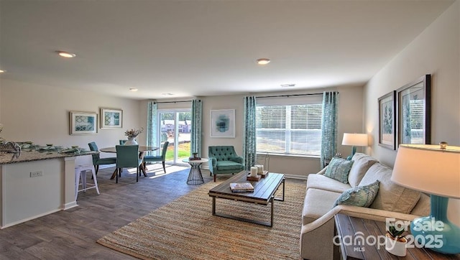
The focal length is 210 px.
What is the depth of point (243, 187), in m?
2.93
